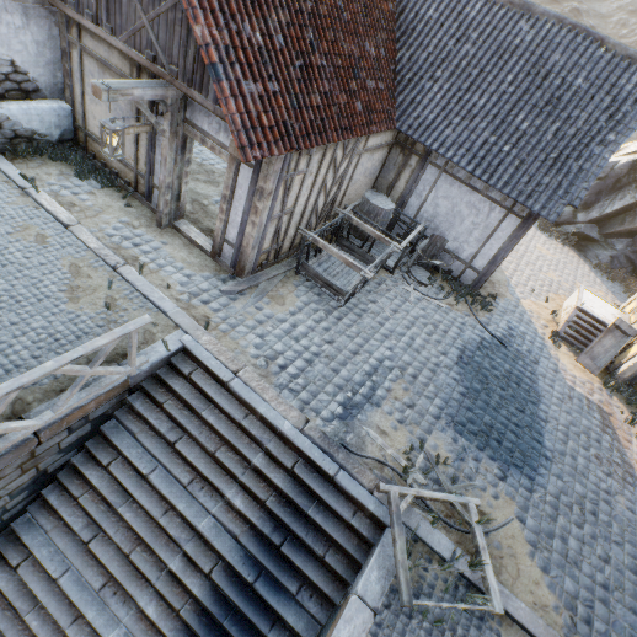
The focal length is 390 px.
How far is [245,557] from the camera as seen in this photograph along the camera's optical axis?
5.90 meters

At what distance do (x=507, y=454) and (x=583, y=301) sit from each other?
6.27 meters

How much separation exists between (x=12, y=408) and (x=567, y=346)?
1248 centimetres

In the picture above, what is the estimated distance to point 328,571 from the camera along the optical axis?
19.1 ft

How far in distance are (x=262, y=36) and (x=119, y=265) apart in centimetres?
467

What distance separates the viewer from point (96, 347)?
16.2 ft

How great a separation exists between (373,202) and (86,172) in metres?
6.81

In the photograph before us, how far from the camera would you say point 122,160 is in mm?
8766

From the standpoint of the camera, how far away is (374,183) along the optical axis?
37.0ft

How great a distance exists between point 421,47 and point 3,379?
36.2 feet

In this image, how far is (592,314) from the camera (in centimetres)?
1124

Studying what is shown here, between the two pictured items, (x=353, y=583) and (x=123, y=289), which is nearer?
(x=353, y=583)

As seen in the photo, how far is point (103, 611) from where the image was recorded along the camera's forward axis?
5.80 m

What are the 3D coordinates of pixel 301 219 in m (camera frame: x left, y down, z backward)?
(0.37, -2.23, -8.80)

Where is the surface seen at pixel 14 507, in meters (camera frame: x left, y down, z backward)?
(4.54, 2.81, -5.91)

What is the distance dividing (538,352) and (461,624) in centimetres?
711

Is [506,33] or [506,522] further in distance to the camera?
[506,33]

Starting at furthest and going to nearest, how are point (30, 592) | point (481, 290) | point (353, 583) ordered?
point (481, 290) → point (30, 592) → point (353, 583)

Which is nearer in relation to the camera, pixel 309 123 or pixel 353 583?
pixel 353 583

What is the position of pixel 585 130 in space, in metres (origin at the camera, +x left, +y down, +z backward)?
(-5.87, -4.12, -8.58)

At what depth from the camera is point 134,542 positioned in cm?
603

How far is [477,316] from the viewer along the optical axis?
10.5 metres

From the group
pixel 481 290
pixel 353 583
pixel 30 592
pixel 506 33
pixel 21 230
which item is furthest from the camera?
pixel 481 290
